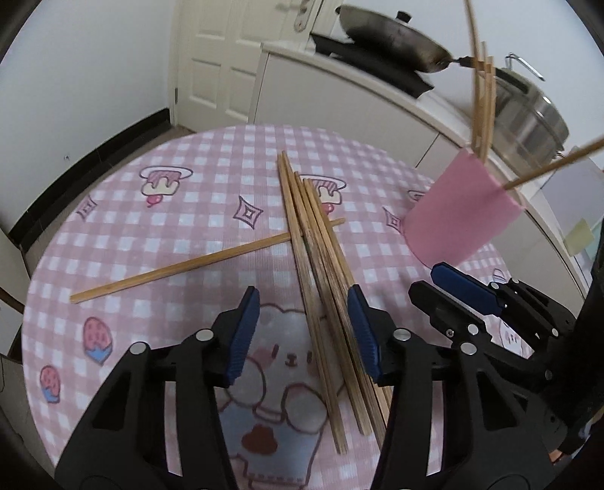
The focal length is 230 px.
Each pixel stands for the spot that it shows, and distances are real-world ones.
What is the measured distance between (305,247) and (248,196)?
66 mm

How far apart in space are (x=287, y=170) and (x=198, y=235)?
0.11 metres

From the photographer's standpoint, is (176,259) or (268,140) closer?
(176,259)

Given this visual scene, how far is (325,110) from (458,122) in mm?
326

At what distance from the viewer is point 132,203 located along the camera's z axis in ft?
0.51

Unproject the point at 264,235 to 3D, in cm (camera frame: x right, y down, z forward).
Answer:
(-3.0, 0.2, 17.6)

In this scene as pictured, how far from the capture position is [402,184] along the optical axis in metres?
0.27

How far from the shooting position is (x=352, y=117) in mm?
409

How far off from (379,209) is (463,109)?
0.78 meters

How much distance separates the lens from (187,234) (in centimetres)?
15.7

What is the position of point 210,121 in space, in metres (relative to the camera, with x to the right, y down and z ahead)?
(-0.557, -0.669, 1.208)

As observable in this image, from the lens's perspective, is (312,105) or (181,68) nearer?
(312,105)

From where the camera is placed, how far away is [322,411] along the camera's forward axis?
4.38 inches

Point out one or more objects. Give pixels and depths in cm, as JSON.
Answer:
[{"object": "single chopstick", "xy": [196, 264], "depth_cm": 14.4}, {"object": "desk", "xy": [113, 241], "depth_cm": 13.3}]

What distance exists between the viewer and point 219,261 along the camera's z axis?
15.3 centimetres

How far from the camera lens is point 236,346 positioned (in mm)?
77

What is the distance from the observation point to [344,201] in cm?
22.2
